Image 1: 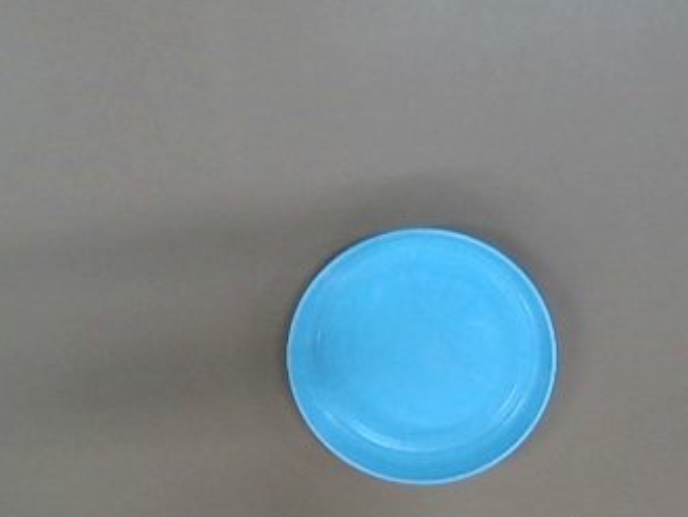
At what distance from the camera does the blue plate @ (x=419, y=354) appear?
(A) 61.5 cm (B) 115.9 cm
(A) 61.5 cm
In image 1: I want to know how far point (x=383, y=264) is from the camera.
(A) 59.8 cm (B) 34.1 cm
(A) 59.8 cm
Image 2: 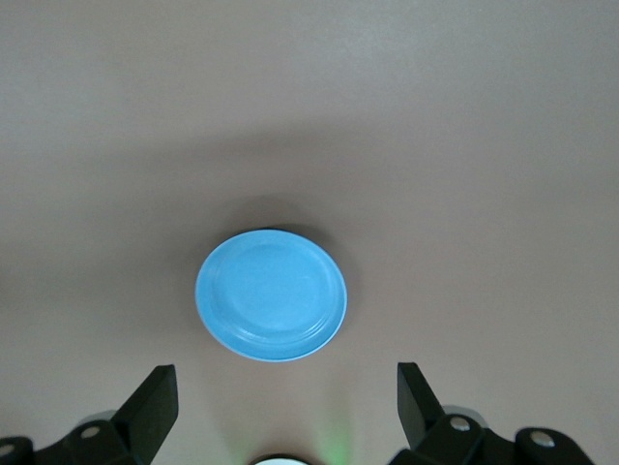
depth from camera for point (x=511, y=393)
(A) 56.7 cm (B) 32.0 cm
(A) 56.7 cm
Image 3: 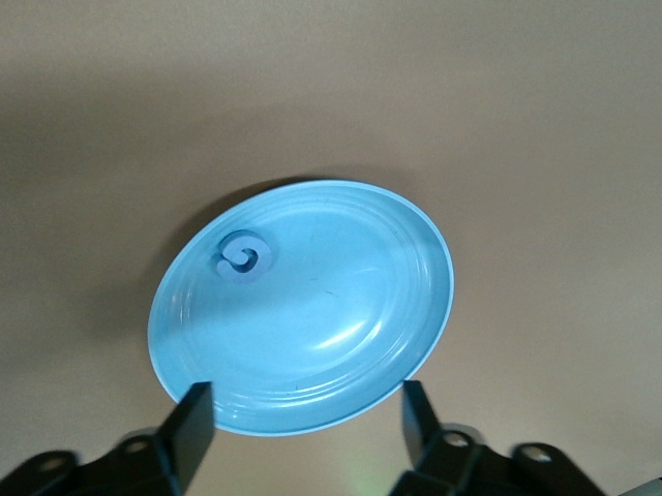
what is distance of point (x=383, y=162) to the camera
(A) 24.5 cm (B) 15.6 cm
(A) 24.5 cm
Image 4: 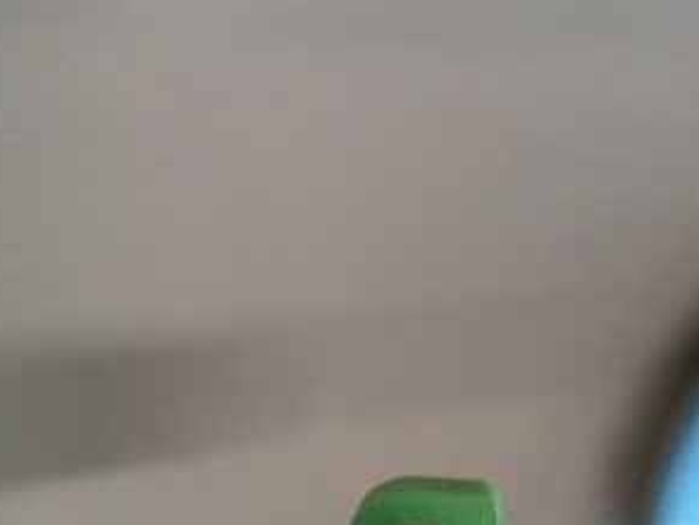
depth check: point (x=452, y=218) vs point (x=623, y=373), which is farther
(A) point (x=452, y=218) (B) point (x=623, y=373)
(B) point (x=623, y=373)
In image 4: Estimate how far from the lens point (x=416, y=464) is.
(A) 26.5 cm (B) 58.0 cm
(A) 26.5 cm
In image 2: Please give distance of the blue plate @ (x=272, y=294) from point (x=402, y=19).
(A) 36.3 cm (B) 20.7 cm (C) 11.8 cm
(A) 36.3 cm
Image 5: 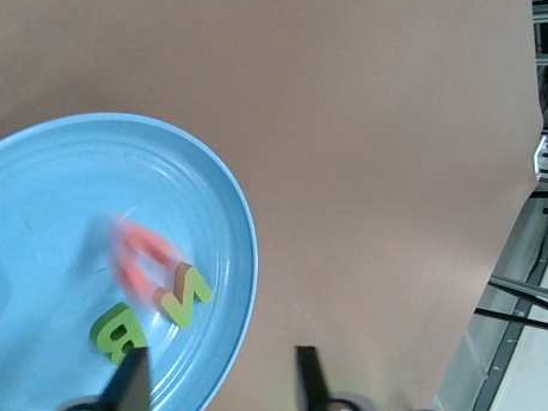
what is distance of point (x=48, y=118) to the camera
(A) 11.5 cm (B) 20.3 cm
(B) 20.3 cm
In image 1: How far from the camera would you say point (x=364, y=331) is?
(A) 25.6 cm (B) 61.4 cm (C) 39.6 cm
(B) 61.4 cm
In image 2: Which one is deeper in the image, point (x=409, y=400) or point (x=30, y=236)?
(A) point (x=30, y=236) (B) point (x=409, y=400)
(A) point (x=30, y=236)
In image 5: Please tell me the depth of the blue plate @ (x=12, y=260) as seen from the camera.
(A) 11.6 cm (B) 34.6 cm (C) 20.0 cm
(C) 20.0 cm
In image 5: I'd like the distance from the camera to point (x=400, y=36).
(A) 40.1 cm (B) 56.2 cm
(A) 40.1 cm
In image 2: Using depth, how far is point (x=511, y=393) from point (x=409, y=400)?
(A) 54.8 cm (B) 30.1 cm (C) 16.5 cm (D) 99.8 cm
(A) 54.8 cm
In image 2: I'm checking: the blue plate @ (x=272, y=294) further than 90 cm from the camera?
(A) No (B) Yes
(A) No
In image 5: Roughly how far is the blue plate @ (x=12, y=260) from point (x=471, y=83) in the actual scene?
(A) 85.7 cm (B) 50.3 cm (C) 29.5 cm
(B) 50.3 cm
